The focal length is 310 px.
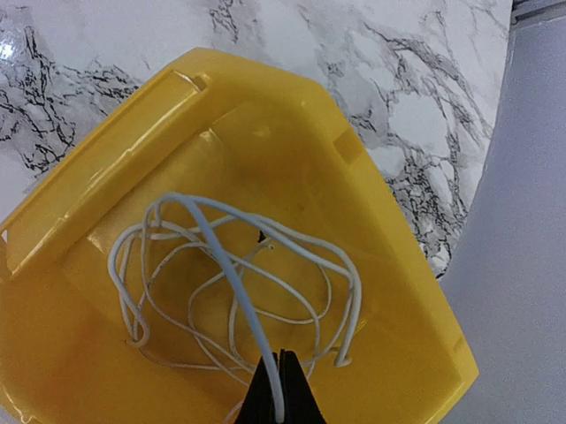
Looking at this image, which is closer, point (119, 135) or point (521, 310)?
point (119, 135)

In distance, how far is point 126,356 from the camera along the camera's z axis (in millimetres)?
113

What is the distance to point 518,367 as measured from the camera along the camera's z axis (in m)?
0.149

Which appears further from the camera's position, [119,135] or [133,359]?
[133,359]

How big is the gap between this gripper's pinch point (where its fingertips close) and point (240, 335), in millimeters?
57

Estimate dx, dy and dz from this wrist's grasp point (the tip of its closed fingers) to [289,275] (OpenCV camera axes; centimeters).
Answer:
(0.6, -1.8, 5.9)

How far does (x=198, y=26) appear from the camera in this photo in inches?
5.00

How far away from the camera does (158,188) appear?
5.02 inches

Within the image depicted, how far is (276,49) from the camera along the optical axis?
14.0 centimetres

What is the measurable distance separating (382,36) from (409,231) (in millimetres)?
141

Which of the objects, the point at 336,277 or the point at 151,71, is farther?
the point at 336,277

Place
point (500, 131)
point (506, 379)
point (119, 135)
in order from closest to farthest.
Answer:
point (119, 135) < point (506, 379) < point (500, 131)

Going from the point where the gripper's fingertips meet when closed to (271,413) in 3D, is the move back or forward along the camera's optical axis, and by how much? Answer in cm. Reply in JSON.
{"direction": "back", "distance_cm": 3.2}

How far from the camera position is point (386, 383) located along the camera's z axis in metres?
0.118

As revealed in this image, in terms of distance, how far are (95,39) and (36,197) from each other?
0.083 metres

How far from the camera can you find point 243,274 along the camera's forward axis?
14.5 centimetres

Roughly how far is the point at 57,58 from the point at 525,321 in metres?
0.333

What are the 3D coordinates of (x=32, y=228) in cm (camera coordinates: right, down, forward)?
(-7.9, 0.6, 7.7)

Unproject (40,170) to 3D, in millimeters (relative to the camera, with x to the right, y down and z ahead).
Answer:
(-108, -18, 111)

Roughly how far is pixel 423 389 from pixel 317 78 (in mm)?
159

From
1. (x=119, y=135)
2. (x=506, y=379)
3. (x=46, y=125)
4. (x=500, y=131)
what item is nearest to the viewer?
(x=119, y=135)

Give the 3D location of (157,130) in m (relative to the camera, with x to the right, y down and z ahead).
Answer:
(-0.037, -0.025, 0.088)

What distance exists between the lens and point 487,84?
0.648ft

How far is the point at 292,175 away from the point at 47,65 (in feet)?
0.418

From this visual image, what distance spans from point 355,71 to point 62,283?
7.20 inches

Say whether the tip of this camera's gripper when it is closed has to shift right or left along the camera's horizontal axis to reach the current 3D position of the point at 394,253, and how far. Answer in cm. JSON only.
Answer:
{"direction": "right", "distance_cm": 3.3}

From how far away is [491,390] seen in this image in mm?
157
